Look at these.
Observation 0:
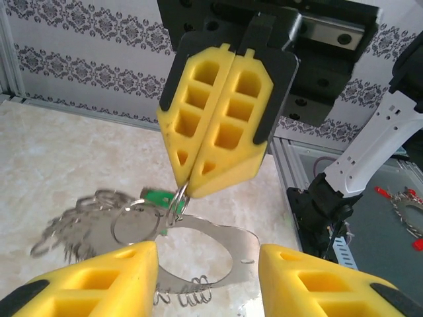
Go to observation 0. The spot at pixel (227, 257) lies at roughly 0.486 m from the camera.
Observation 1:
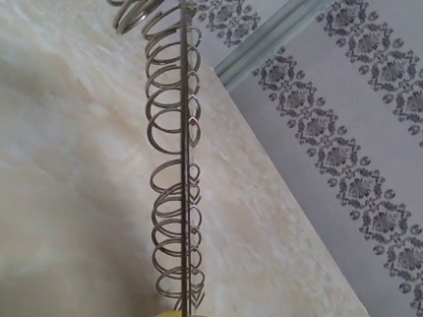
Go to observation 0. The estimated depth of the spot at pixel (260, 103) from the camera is 0.106 m.
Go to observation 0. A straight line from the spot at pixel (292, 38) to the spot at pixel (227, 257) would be 0.445 m long.
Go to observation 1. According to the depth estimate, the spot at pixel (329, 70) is 0.648 m from the camera.
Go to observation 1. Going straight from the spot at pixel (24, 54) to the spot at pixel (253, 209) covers 0.238 m.
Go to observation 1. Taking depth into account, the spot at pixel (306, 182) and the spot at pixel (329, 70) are 0.183 m apart.
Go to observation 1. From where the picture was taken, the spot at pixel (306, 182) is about 0.632 m away.
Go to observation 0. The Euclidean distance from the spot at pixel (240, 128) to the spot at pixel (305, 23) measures 0.059 m.
